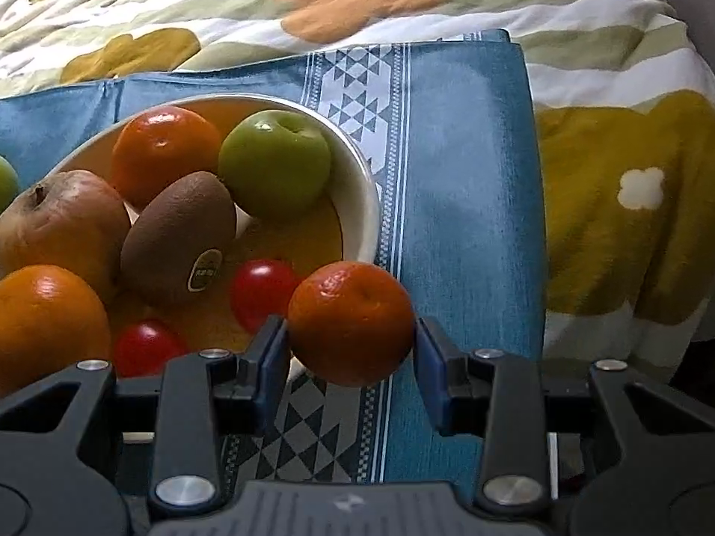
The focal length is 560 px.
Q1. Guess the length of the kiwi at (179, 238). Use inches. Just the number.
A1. 2.5

